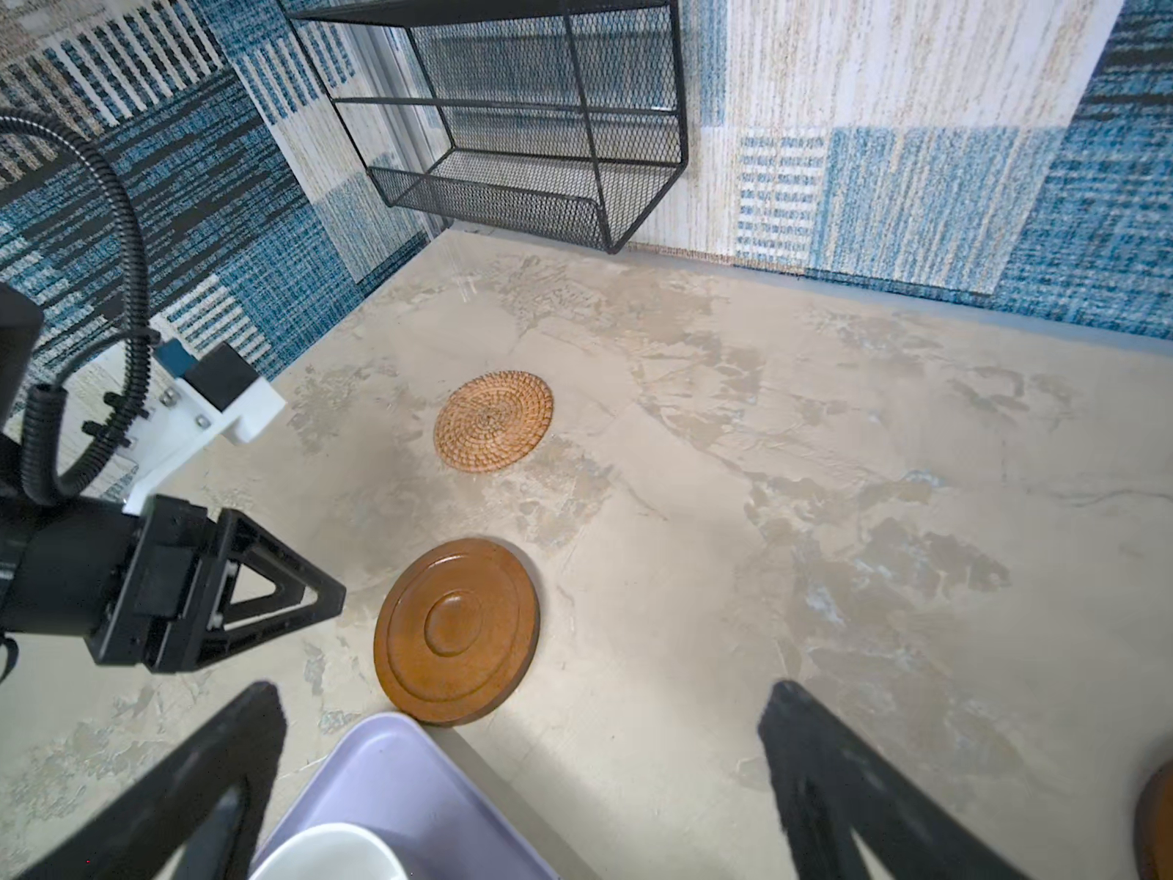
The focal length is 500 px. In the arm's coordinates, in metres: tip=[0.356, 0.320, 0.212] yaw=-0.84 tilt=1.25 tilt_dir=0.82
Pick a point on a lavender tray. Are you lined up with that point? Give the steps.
Lavender tray: pixel (387, 783)
Going straight down, the gripper lands at: (632, 849)
Offset right in the picture ≈ -0.131 m
Offset up in the picture ≈ 0.033 m
Picture right, in the arm's axes = (cos(yaw), sin(yaw)) = (cos(-0.84), sin(-0.84)) = (0.667, -0.745)
Picture up, in the arm's axes = (-sin(yaw), cos(yaw)) = (0.745, 0.667)
Move = offset right * picture right + offset up * picture up = -0.131 * (0.667, -0.745) + 0.033 * (0.745, 0.667) = (-0.063, 0.120) m
Target = tip + move = (0.356, 0.320) + (-0.063, 0.120) = (0.293, 0.440) m
Distance to move = sqrt((-0.063)^2 + 0.120^2) = 0.136 m
Lined up (within 0.02 m)? 0.136 >= 0.02, so no
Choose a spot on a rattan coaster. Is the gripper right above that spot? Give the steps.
Rattan coaster: pixel (495, 416)
Going straight down, the gripper lands at: (632, 849)
Offset right in the picture ≈ -0.070 m
Offset up in the picture ≈ 0.278 m
Picture right, in the arm's axes = (cos(yaw), sin(yaw)) = (cos(-0.84), sin(-0.84)) = (0.667, -0.745)
Picture up, in the arm's axes = (-sin(yaw), cos(yaw)) = (0.745, 0.667)
Move = offset right * picture right + offset up * picture up = -0.070 * (0.667, -0.745) + 0.278 * (0.745, 0.667) = (0.160, 0.238) m
Target = tip + move = (0.356, 0.320) + (0.160, 0.238) = (0.516, 0.558) m
Distance to move = sqrt(0.160^2 + 0.238^2) = 0.287 m
Lined up (within 0.02 m)? 0.287 >= 0.02, so no
